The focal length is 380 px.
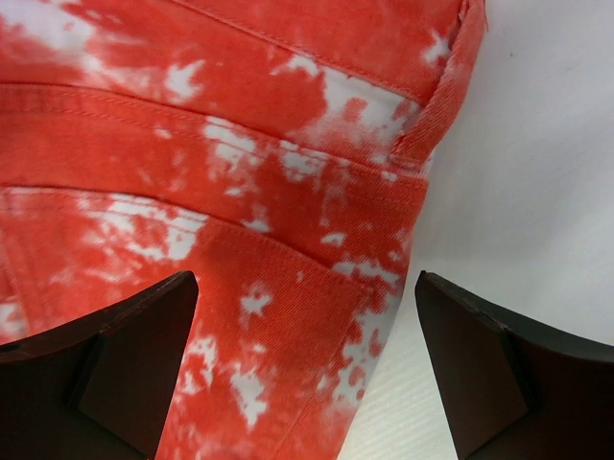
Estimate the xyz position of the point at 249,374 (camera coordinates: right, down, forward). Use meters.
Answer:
(-0.024, 0.066, 0.170)

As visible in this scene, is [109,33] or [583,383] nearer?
[583,383]

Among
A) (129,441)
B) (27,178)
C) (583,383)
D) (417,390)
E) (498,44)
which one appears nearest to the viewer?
(583,383)

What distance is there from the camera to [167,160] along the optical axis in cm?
15.4

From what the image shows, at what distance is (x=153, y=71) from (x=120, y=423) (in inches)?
4.72

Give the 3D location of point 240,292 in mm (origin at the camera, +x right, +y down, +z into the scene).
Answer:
(-27, 28, 164)

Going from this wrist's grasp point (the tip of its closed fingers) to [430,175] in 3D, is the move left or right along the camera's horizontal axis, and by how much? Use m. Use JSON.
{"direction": "right", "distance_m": 0.050}

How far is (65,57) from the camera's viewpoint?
142 millimetres

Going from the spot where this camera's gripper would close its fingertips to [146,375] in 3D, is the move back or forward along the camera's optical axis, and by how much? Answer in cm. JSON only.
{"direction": "back", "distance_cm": 4.5}

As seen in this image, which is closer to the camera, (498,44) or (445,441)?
(498,44)

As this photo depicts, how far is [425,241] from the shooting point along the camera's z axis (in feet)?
0.51

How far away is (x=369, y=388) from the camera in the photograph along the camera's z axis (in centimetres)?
18.2

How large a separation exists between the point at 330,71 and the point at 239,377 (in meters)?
0.14

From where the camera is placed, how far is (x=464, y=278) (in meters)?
0.16

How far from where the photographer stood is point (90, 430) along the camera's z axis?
0.256ft

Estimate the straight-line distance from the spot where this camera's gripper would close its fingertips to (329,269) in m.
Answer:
0.01

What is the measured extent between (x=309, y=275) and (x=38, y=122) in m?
0.13

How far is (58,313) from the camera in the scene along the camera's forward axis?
177 mm

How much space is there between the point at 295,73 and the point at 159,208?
78mm

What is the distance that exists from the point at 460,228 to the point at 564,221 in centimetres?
4.0

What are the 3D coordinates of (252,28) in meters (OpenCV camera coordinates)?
(-0.018, -0.072, 0.134)

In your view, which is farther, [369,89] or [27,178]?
[27,178]

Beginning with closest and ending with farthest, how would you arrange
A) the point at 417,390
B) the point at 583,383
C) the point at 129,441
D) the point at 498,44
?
the point at 583,383
the point at 129,441
the point at 498,44
the point at 417,390

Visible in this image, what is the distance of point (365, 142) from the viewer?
0.467 feet

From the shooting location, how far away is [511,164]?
144 millimetres

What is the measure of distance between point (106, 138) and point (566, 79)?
0.18m

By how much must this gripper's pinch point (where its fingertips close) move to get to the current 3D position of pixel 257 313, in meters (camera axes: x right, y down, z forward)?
(-0.020, 0.016, 0.015)
